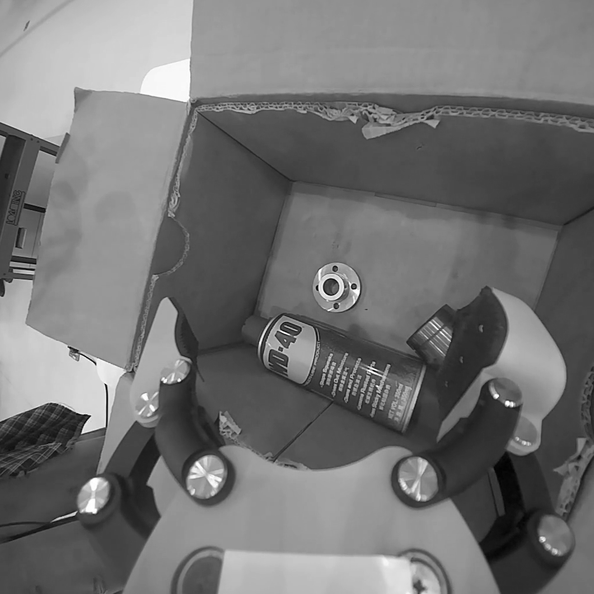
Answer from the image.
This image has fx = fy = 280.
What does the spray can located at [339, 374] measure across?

6.2cm or so.

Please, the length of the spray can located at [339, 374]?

Roughly 16.2cm at its longest.

